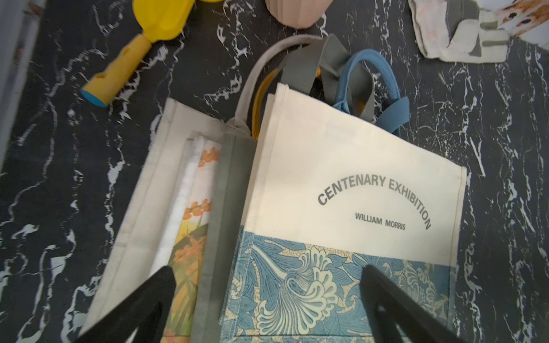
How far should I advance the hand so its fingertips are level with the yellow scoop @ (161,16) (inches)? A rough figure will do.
10 inches.
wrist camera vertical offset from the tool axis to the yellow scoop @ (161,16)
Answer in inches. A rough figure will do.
Up 6 inches.
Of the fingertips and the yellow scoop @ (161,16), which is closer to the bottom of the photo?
The fingertips.
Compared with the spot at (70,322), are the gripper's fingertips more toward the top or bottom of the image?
Top.
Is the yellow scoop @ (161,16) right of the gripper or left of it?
Left.
